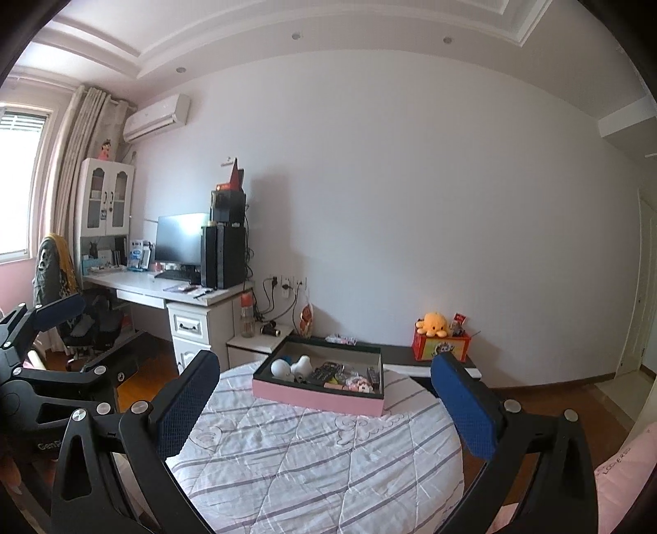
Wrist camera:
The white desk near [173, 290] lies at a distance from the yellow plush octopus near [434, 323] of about one hundred forty-nine centimetres.
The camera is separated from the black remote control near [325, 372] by fifty-seven centimetres.
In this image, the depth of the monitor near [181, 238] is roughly one hundred fifty-six centimetres.
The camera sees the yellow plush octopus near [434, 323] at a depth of one hundred thirty-one centimetres.
